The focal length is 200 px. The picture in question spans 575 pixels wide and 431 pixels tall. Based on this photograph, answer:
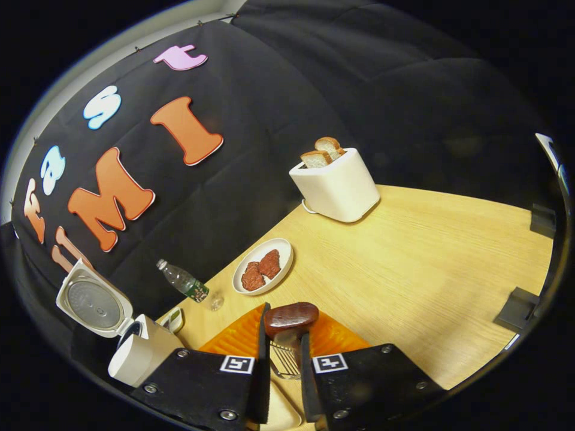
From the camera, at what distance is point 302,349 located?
75 mm

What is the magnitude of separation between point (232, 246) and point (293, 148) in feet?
1.62

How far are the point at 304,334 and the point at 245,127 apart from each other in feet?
2.34

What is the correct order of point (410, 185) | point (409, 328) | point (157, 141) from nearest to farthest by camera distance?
point (409, 328) < point (157, 141) < point (410, 185)

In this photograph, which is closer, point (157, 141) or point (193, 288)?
point (193, 288)

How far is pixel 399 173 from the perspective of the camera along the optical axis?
0.70 meters

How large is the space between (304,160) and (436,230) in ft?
1.12

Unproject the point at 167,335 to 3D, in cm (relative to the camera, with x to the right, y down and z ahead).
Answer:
(-31.0, 35.3, 33.1)

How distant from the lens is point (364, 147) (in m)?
0.74

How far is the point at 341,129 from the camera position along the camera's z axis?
764 mm

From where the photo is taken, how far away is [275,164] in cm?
70.4

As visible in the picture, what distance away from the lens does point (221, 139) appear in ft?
1.99

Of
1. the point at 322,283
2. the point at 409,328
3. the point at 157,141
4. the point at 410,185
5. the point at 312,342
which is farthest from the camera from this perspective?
the point at 410,185

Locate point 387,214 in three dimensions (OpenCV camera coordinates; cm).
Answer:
(22.8, -0.3, 39.7)

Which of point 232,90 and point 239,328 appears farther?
point 232,90

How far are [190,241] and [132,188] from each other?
0.32 metres

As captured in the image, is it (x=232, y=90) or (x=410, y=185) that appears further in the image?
(x=410, y=185)

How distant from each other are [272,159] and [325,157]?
1.167 ft

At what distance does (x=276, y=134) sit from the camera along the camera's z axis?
26.50 inches

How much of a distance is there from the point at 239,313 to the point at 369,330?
317mm

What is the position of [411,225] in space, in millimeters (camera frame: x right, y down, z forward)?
(248, 21, 326)

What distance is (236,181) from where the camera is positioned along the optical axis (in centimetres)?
66.7

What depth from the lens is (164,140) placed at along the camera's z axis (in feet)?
1.72
